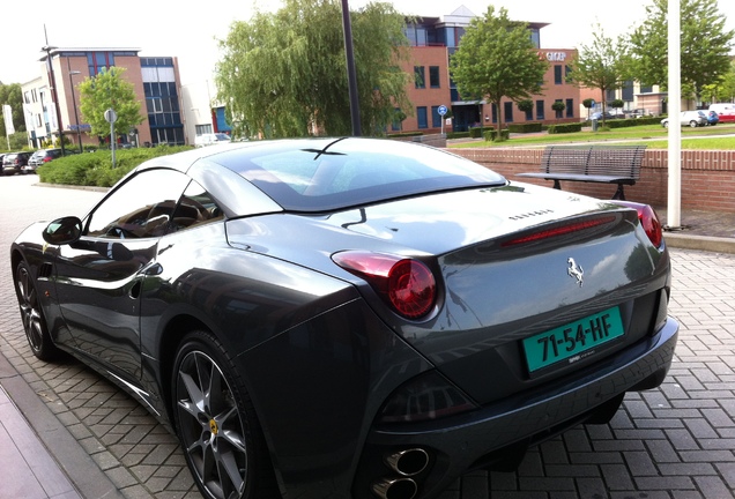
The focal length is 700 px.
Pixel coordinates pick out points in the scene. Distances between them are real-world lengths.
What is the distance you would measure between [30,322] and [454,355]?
13.2 feet

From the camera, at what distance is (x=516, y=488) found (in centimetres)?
287

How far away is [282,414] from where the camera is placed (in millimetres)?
2303

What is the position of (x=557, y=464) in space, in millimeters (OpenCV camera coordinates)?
(819, 929, 3021)

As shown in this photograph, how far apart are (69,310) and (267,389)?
222 cm

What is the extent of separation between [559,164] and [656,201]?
1883 mm

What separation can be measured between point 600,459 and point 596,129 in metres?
52.6

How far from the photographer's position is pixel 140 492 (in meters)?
3.12

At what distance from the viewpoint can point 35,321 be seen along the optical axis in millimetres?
4965

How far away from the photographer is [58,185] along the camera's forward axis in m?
30.7

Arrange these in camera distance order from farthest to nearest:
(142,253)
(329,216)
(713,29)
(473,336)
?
(713,29), (142,253), (329,216), (473,336)

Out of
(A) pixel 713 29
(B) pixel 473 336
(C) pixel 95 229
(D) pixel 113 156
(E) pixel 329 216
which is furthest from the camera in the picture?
(A) pixel 713 29

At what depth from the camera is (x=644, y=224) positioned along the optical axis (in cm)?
301

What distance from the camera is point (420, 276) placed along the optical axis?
7.14 feet

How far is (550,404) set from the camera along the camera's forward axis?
7.59 ft

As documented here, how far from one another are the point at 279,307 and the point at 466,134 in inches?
2448

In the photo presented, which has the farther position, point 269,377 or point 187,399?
point 187,399

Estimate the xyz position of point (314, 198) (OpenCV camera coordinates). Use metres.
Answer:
(-0.21, -0.21, 2.86)

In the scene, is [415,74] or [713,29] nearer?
[415,74]

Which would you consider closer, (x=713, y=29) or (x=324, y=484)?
(x=324, y=484)

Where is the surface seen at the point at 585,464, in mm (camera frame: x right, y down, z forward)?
(933, 923, 3002)

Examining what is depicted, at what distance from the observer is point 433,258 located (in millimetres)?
2223

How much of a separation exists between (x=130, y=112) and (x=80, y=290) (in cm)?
7041
